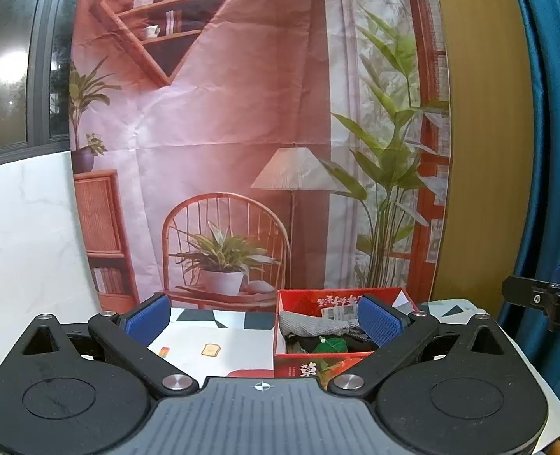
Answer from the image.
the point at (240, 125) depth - 0.770 m.
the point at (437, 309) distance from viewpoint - 0.766 m.
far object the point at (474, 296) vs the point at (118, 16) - The point at (474, 296).
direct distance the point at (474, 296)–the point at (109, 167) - 1.285 m.
